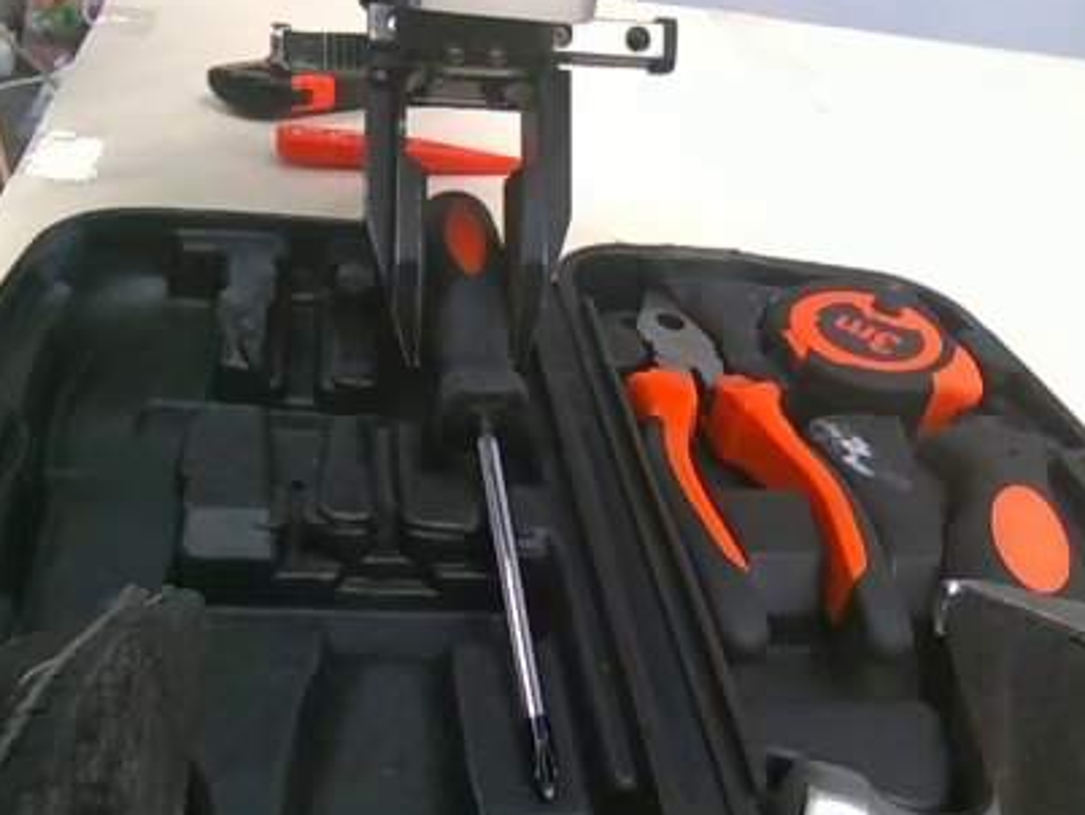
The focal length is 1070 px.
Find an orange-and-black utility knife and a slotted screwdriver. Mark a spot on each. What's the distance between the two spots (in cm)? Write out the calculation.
Orange-and-black utility knife: pixel (859, 341), depth ≈ 31.3 cm
Slotted screwdriver: pixel (481, 395), depth ≈ 25.3 cm
Gap across the image ≈ 11.2 cm
Depth gap = 31.3 − 25.3 = 6.0 cm
Straight-line distance = √(gap across the image² + depth gap²) = √(11.2² + 6.0²) = 12.7 cm
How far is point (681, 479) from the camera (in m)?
0.253
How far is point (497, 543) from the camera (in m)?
0.231
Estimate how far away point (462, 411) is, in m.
0.253
